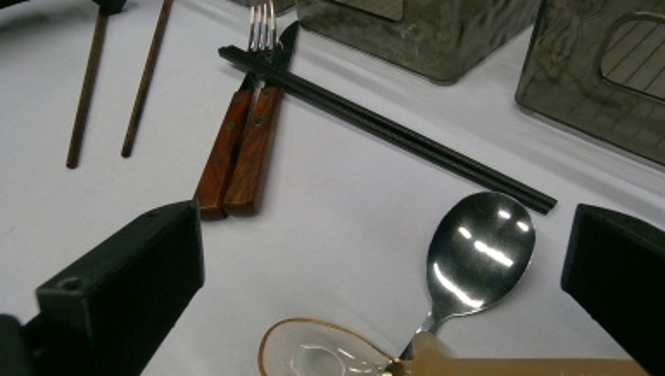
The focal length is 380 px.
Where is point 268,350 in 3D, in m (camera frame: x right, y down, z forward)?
(-0.023, 0.060, 0.139)

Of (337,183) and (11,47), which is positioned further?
(11,47)

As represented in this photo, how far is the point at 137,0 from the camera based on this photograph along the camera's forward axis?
1.330 feet

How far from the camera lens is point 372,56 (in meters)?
0.26

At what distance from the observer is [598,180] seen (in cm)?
16.7

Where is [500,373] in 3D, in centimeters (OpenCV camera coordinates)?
(5.1, 5.6, 11.2)

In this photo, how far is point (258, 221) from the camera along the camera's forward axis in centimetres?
18.1

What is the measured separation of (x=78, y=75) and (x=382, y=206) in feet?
0.94

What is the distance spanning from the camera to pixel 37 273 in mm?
180

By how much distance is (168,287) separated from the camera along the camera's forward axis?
0.07m

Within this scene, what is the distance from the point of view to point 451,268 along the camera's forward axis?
142mm

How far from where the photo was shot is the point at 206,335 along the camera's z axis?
0.15m

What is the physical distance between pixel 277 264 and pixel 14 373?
0.12 meters

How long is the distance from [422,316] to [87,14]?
0.45 metres

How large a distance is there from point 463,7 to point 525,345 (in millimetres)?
165

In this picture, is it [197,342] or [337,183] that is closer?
[197,342]

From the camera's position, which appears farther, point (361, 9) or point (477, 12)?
point (361, 9)

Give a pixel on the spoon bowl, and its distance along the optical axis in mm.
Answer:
(479, 252), 141 mm
